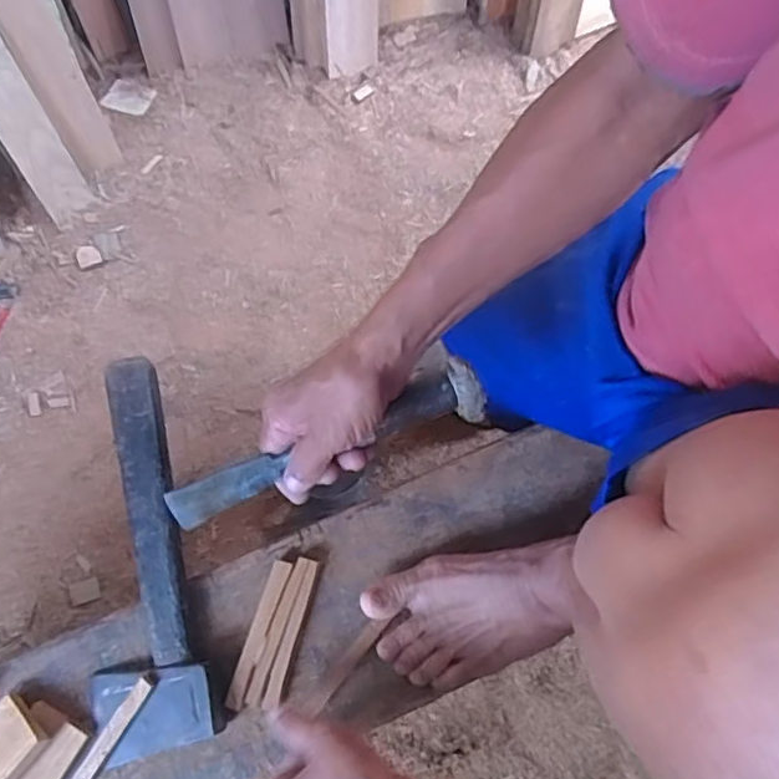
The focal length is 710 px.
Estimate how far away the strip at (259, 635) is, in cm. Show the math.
Edges: (284, 561), (232, 710)
True size ≈ 13.4 cm
Size in pixels = √((284 − 232)² + (710 − 561)²) = 158 px
Distance = focal length × true size / size in pixels = 710 × 13.4 / 158 = 60.2 cm
